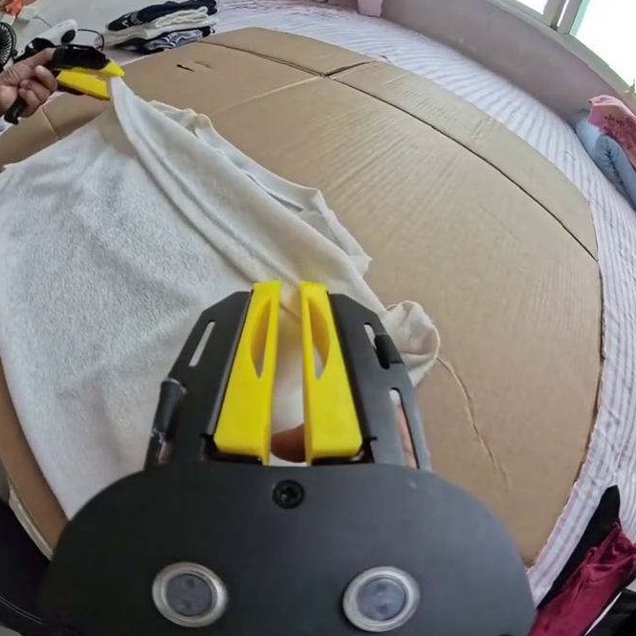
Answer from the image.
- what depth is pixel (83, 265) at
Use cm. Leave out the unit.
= 23.8
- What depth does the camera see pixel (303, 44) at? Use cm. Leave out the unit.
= 62.7
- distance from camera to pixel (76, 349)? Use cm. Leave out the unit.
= 21.2
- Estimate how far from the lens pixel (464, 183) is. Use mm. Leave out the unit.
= 414
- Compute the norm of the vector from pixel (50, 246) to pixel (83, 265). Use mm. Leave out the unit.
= 89
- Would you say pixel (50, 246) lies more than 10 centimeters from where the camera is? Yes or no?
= yes
